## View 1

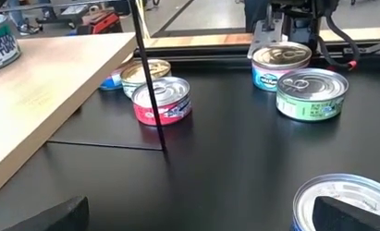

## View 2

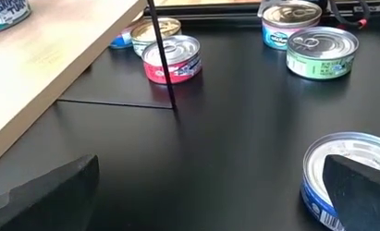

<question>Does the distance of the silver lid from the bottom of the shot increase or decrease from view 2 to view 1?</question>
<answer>decrease</answer>
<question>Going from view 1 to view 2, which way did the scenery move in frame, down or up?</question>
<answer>up</answer>
